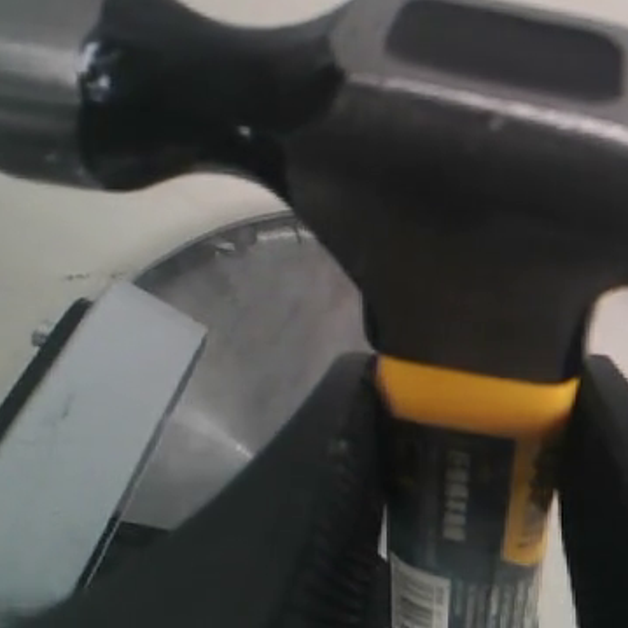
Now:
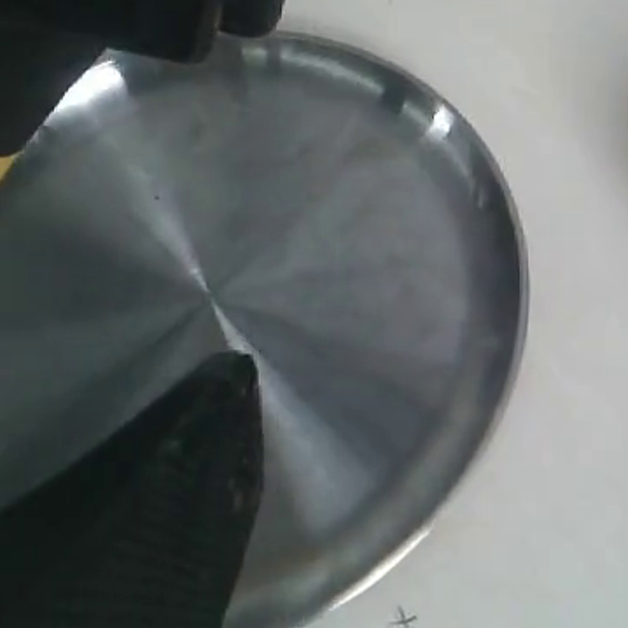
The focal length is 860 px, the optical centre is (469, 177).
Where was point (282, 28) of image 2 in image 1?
[240, 218]
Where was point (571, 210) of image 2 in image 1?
hidden
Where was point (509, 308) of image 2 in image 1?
hidden
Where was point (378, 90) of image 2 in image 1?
hidden
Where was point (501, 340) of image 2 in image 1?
hidden
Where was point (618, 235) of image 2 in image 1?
hidden
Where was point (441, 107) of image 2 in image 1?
hidden
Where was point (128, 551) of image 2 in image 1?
on the gripper
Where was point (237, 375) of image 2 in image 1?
on the gripper
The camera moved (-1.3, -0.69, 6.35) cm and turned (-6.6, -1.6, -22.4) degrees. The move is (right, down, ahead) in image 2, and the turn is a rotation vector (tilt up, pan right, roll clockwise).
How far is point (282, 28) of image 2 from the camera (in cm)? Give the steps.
Match in image 1: (240, 218)
Lens distortion: small
Without the rotation = (240, 218) rotated by (6.6, 1.6, 22.4) degrees = (284, 36)
Parallax in y = 36 - 28 = 8 px, too small to triangulate
Depth: about 43.2 cm
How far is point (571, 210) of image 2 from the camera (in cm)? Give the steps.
Match in image 1: hidden, so can't triangulate
Depth: about 37.2 cm
